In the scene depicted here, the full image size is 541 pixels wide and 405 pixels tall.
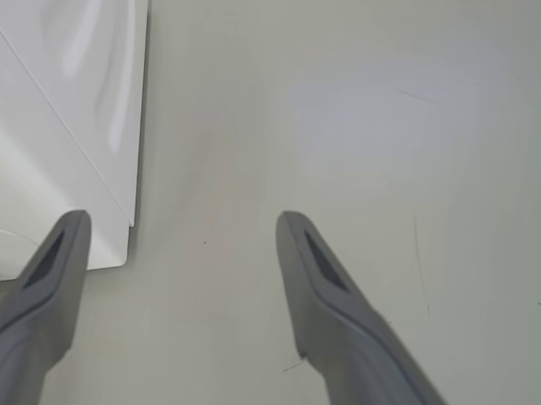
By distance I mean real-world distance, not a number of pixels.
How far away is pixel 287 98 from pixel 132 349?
0.916 ft

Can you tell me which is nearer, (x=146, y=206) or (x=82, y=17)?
(x=82, y=17)

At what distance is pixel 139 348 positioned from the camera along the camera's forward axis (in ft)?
1.216

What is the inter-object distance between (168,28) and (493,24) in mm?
357

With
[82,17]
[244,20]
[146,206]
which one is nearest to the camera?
[82,17]

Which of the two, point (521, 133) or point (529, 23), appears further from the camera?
point (529, 23)

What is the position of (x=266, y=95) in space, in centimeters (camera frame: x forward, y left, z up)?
(48.7, 0.3, 11.1)

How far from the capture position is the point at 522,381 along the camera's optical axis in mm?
330

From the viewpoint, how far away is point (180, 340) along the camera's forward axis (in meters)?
0.370

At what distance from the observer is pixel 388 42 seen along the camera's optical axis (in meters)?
0.499

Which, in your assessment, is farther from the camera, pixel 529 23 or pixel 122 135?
pixel 529 23

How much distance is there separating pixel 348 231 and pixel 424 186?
72 mm

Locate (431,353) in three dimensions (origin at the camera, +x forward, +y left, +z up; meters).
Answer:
(0.345, -0.102, -0.097)

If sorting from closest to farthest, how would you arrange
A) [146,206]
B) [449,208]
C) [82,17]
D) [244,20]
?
[82,17], [449,208], [146,206], [244,20]

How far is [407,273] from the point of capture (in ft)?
1.231

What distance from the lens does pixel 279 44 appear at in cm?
52.3

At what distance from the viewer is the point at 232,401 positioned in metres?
0.343

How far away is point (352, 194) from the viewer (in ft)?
1.360

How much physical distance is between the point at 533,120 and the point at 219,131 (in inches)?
10.52

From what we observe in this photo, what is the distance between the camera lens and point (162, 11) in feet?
1.937

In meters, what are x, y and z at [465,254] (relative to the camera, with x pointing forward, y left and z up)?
(0.377, -0.137, -0.036)

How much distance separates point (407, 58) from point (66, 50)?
0.329 meters

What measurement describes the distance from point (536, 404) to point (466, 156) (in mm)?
184
